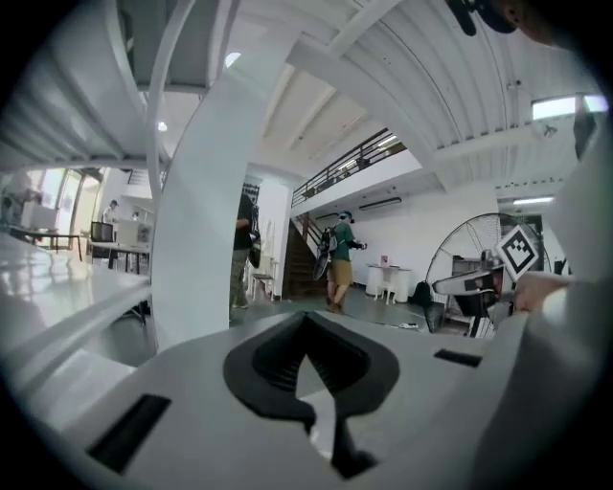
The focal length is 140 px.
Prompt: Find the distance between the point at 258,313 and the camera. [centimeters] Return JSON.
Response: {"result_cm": 188.0}

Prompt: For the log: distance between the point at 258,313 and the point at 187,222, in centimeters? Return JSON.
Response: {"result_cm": 193.6}

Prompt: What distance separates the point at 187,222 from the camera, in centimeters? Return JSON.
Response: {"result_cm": 32.1}

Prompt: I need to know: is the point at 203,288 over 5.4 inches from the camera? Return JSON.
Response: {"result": true}

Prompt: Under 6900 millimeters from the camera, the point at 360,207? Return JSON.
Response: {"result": true}

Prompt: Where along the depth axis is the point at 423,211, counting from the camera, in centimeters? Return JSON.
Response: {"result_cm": 277.6}

